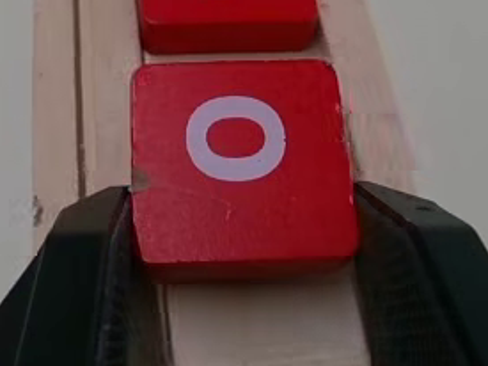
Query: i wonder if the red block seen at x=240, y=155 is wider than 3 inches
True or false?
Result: False
